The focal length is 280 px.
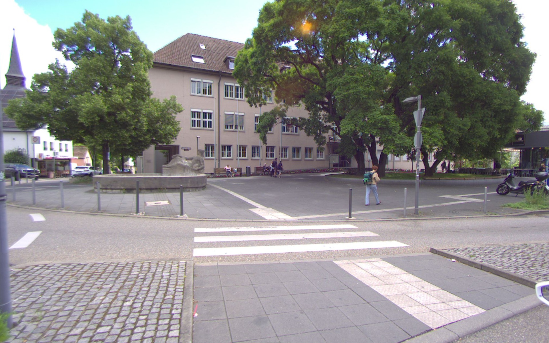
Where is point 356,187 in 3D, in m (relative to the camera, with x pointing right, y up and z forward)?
(4.73, -0.76, 16.65)

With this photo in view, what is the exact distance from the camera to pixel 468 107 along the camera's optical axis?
17890 millimetres

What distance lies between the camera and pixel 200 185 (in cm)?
1481

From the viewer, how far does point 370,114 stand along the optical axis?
1629 centimetres

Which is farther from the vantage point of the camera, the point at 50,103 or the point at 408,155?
the point at 408,155

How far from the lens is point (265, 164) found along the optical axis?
30.5 metres

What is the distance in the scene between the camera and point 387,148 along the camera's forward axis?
54.9ft

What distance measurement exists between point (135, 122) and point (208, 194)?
12.3 metres

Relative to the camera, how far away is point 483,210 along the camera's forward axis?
10173mm

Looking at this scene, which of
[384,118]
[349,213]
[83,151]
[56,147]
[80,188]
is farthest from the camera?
[83,151]

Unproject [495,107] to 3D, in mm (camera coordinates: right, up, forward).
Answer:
(13191, 3835, 16996)

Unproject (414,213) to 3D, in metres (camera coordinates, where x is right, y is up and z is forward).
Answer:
(4.67, -1.31, 9.52)

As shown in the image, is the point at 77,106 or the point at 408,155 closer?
the point at 77,106

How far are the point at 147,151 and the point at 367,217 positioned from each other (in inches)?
1054

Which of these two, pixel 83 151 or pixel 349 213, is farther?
pixel 83 151

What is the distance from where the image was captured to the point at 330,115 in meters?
23.2

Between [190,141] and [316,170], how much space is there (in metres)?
14.9

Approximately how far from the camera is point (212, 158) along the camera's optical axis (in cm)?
3262

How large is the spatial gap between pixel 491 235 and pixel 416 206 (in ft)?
13.8

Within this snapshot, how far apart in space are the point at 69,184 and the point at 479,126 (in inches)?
996

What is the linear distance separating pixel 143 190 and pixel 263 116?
12.6 metres

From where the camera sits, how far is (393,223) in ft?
26.5

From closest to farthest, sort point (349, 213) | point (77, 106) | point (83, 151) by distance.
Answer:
1. point (349, 213)
2. point (77, 106)
3. point (83, 151)
